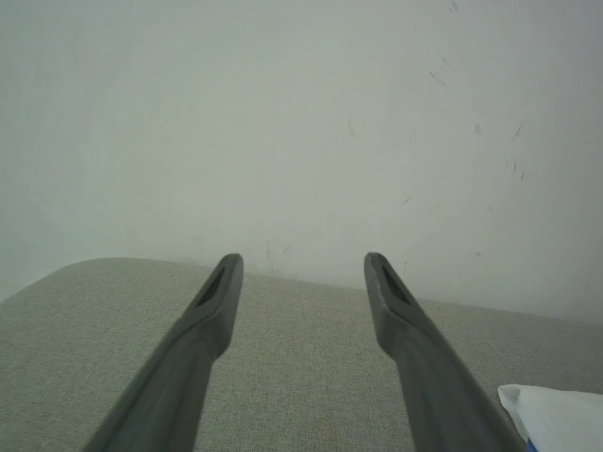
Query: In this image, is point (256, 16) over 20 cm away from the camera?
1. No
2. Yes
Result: 2. Yes
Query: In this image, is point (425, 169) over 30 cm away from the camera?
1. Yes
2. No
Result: 1. Yes
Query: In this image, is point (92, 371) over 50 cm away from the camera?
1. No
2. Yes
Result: 1. No
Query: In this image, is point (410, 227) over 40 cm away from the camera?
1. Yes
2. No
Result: 1. Yes
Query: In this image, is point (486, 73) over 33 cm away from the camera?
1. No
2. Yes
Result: 2. Yes
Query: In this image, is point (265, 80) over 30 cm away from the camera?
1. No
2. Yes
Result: 2. Yes
